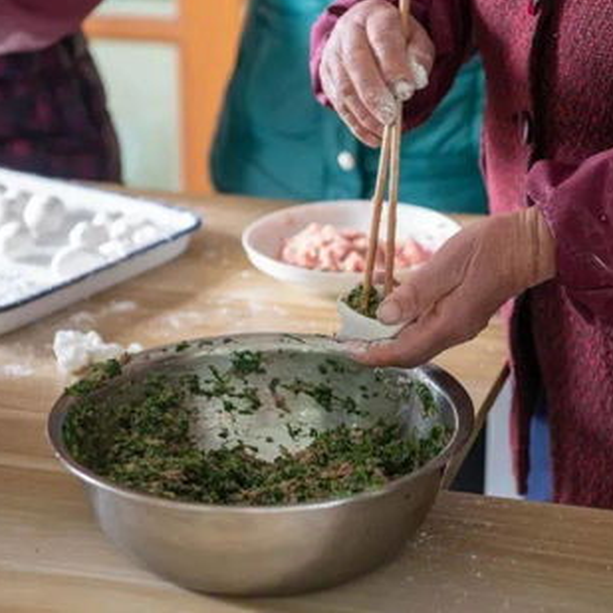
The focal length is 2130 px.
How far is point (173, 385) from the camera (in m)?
1.50
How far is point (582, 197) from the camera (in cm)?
141.1
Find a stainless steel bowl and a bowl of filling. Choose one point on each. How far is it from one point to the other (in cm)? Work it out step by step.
Stainless steel bowl: at (278, 528), depth ≈ 128.5 cm
Bowl of filling: at (258, 457), depth ≈ 148.4 cm
Difference across the image ≈ 3.4 cm
Depth difference = 148.4 - 128.5 = 19.9 cm
Total distance = sqrt(difference across the image^2 + depth difference^2) = sqrt(3.4^2 + 19.9^2) = 20.2 cm
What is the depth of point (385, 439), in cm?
145.5
